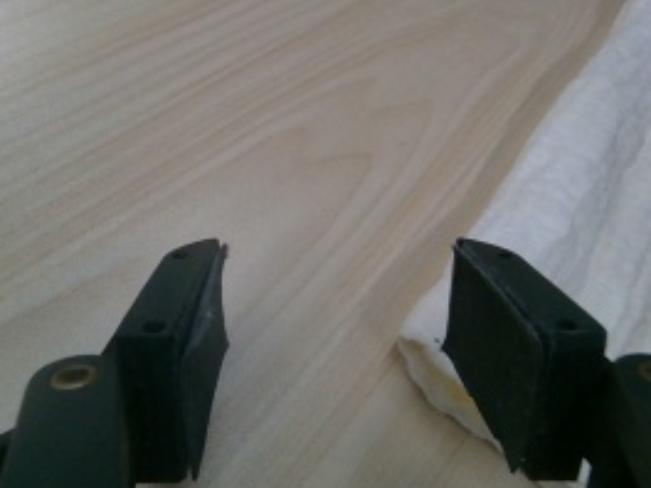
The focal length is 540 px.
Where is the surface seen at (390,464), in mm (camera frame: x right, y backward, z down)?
(15, -130, 53)

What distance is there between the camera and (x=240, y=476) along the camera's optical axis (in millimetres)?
118

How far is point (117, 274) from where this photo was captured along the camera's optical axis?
133 millimetres

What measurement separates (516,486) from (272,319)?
0.074 meters

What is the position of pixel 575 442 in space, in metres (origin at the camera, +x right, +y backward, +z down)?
(0.035, -0.077, 0.028)

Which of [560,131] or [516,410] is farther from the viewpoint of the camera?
[560,131]

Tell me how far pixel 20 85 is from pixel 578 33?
245 millimetres

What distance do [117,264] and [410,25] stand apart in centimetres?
16.1

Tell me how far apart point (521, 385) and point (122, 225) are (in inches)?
4.17

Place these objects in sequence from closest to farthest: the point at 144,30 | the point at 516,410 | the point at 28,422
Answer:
the point at 28,422, the point at 516,410, the point at 144,30

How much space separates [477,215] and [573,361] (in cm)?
11.3

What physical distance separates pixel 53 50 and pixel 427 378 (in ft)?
0.491

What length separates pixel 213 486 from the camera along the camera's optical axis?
0.115m

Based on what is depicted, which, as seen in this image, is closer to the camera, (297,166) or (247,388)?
(247,388)

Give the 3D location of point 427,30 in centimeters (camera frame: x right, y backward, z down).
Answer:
(4.2, -22.9, -9.0)

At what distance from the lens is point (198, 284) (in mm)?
84

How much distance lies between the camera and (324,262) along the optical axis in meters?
0.153

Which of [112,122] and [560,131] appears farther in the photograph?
[560,131]

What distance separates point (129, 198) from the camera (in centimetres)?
14.5

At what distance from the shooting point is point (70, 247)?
132 mm

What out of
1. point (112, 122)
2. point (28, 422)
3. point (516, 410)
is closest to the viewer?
point (28, 422)

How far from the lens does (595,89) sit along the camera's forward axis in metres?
0.212

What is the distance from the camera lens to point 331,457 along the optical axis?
12.6cm
